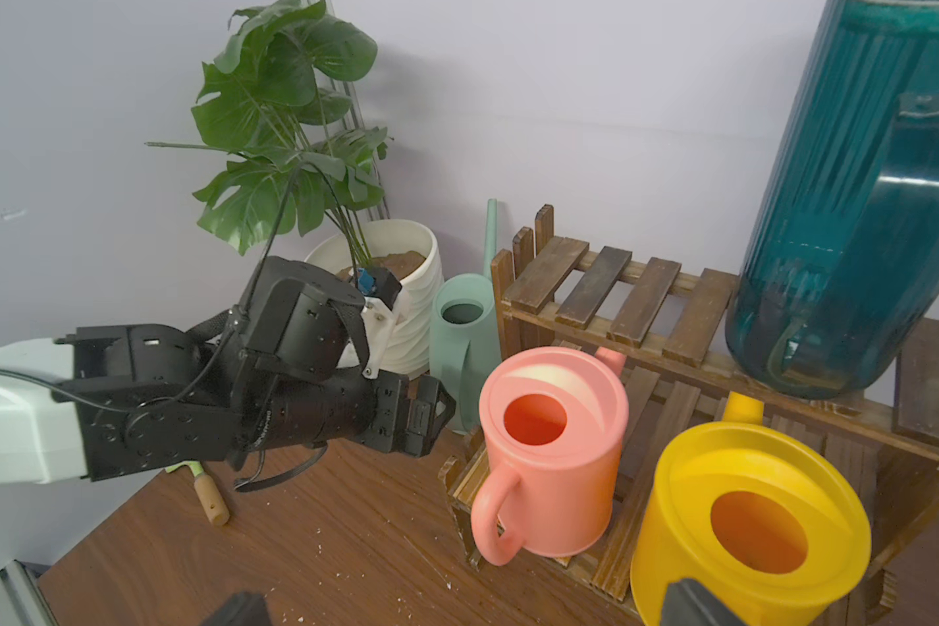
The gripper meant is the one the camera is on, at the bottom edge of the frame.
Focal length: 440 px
### Determine whether the handle near (498, 548) is positioned to the right of the gripper in the frame. (yes/no)
Yes

### The yellow can near (756, 524), relative to the gripper: left side or right side? Use a full sentence.
To line up with the yellow can near (756, 524), the gripper must shift right.

### fingertips to the handle near (498, 548), forward component along the gripper's axis only? Use a full sentence.
Only counting the approach direction, the handle near (498, 548) is forward of the fingertip plane by 148 mm.

